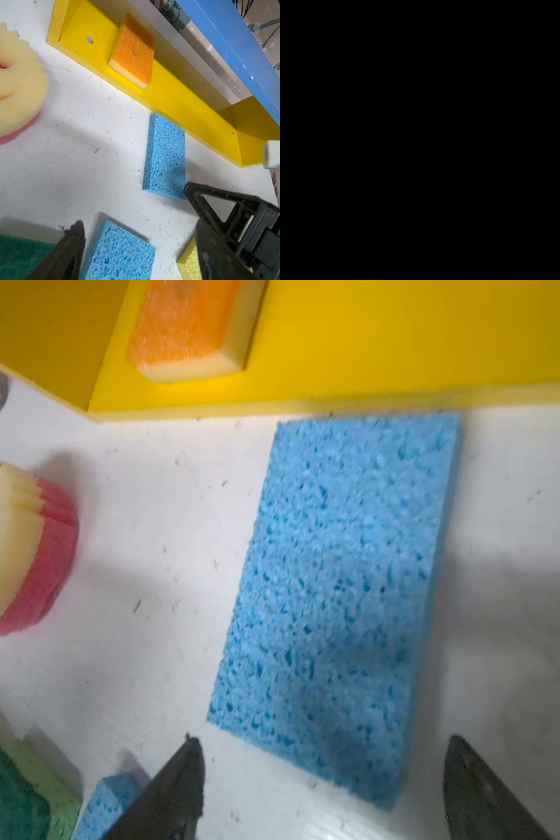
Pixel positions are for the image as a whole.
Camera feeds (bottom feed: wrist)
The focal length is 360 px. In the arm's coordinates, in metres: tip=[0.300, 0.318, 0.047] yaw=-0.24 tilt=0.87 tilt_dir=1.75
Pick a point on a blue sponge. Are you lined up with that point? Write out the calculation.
Blue sponge: pixel (340, 596)
Spot straight below the gripper: (350, 739)
Error right in the image: about -0.002 m
Error up in the image: about 0.044 m
Image right, in the arm's axes = (cos(yaw), sin(yaw)) = (cos(-0.24), sin(-0.24)) = (0.971, -0.238)
Image up, in the arm's axes = (-sin(yaw), cos(yaw)) = (0.238, 0.971)
Move = error right * image right + error up * image up = -0.002 * (0.971, -0.238) + 0.044 * (0.238, 0.971) = (0.009, 0.043) m
Target = tip + move = (0.300, 0.318) + (0.009, 0.043) = (0.309, 0.361) m
Distance to move = sqrt(0.009^2 + 0.043^2) = 0.044 m
Lined up (within 0.02 m)? 0.044 >= 0.02, so no
